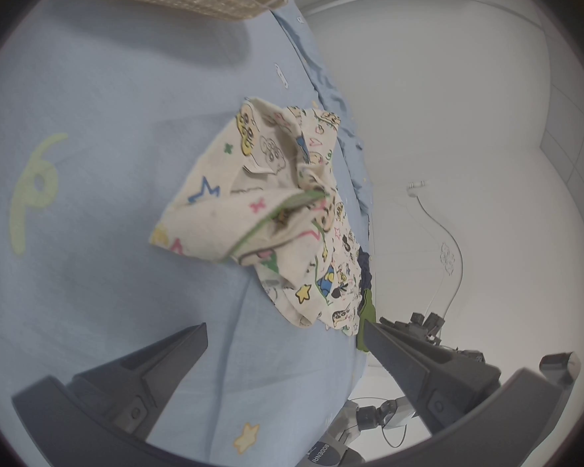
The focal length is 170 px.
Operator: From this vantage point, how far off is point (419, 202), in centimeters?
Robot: 119.0
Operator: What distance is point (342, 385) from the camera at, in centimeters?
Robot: 37.2
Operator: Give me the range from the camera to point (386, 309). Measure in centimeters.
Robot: 95.1
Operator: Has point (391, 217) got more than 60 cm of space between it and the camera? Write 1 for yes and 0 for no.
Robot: 1
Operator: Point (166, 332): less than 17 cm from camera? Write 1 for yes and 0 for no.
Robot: 1
